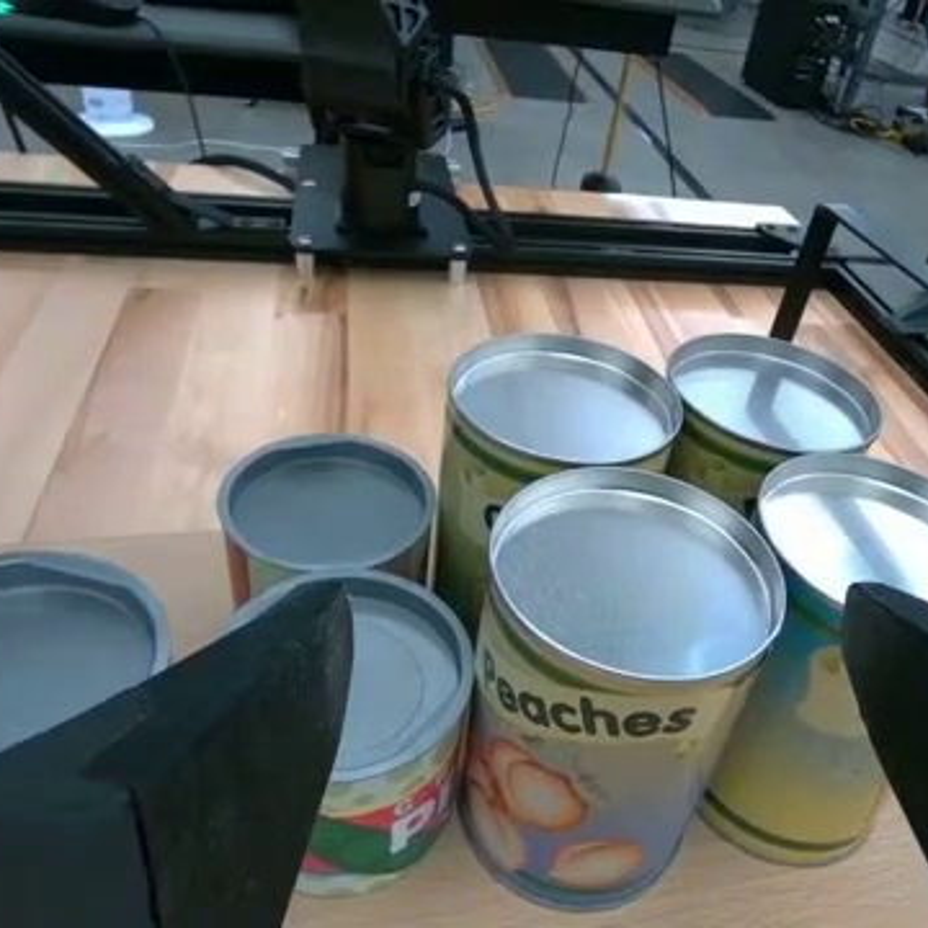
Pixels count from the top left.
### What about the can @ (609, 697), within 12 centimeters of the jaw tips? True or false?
True.

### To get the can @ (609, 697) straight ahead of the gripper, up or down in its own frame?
Down.

